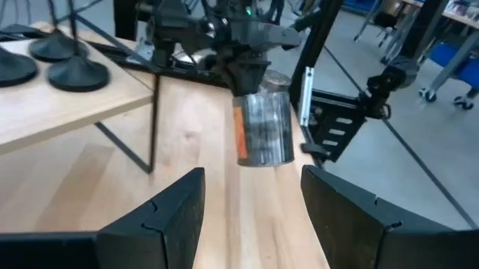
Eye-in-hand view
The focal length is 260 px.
How far off are the gripper fingertips from the jar? Reply in plain English.
Answer:
From the fingertips, the distance to the jar comes to 20.4cm.
